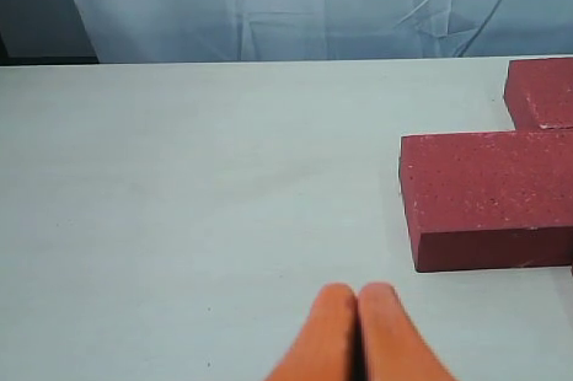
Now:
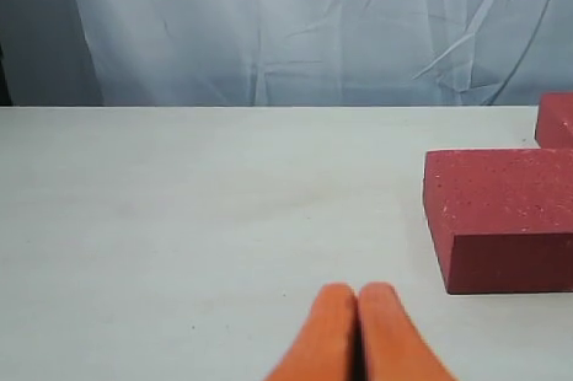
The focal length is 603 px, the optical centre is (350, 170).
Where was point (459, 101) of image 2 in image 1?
[437, 46]
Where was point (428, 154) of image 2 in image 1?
[403, 139]
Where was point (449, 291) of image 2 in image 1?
[418, 270]
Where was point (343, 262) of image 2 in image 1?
[330, 242]
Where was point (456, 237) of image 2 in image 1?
[423, 234]
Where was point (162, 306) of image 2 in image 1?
[182, 291]
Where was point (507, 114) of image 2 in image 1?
[479, 70]
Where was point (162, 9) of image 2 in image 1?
out of view
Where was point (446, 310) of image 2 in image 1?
[417, 288]
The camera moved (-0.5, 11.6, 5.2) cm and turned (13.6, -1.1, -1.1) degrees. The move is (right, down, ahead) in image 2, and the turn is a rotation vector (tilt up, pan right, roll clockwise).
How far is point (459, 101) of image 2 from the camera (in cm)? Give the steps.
In image 1: (437, 46)
Lens distortion: small
With the camera's turn undone = (437, 46) rotated by (-13.6, 1.1, 1.1) degrees = (448, 192)
Shift in y = 192 - 101 = 91 px
Pixels from centre = 192 - 170 = 22 px
Depth = (focal length × move down - pixels from centre × move ahead) / shift = (603 × 11.6 - 22 × 5.2) / 91 = (6994.8 - 114.4) / 91 = 6880.4 / 91 = 75.6 cm
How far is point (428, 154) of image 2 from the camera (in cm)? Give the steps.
In image 1: (403, 139)
Lens distortion: small
With the camera's turn undone = (403, 139) rotated by (-13.6, 1.1, 1.1) degrees = (415, 285)
Shift in y = 285 - 154 = 131 px
Pixels from centre = 285 - 170 = 115 px
Depth = (focal length × move down - pixels from centre × move ahead) / shift = (603 × 11.6 - 115 × 5.2) / 131 = (6994.8 - 598) / 131 = 6396.8 / 131 = 48.8 cm
